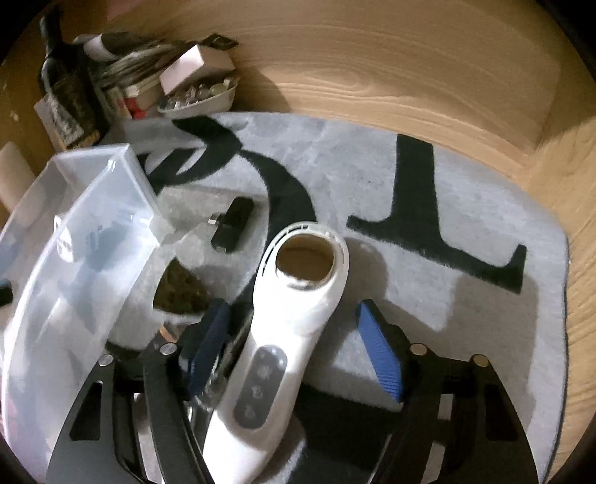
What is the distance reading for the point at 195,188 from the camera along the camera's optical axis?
17.9 cm

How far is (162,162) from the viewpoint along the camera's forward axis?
0.673 feet

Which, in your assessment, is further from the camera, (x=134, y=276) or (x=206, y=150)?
(x=206, y=150)

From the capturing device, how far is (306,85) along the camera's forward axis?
24.4 cm

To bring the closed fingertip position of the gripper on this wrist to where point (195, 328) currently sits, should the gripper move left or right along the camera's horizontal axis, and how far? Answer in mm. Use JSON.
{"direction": "left", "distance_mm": 40}

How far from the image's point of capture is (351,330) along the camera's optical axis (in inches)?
4.58

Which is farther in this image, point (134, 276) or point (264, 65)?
point (264, 65)

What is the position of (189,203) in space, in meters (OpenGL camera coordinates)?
(-0.083, 0.035, -0.170)

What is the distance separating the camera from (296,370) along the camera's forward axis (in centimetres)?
9.5

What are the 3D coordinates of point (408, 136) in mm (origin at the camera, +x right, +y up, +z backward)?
(126, 122, -208)

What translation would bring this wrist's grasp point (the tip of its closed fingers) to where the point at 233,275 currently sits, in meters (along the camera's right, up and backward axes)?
(-0.037, 0.020, -0.007)

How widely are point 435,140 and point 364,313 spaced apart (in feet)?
0.880

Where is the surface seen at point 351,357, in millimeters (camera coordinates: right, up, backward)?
(30, -57, -108)

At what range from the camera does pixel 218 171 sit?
0.188m

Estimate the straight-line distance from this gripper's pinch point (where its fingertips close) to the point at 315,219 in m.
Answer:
0.064

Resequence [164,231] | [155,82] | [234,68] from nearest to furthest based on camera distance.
[164,231], [155,82], [234,68]

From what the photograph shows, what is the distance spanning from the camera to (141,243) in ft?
0.485

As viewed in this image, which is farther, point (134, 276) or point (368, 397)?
point (134, 276)

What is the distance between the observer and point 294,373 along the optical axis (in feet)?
0.309

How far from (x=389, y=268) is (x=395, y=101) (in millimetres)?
223

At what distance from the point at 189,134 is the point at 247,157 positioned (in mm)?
96

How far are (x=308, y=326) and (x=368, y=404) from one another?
55mm

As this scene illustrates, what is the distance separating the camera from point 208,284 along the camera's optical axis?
5.23 inches

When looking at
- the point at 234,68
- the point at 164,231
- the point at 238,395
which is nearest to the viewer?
the point at 238,395

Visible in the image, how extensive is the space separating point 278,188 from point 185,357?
0.454 ft

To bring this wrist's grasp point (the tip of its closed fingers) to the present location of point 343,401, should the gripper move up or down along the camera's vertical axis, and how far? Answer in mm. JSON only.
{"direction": "down", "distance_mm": 41}

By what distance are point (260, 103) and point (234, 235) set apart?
0.240 meters
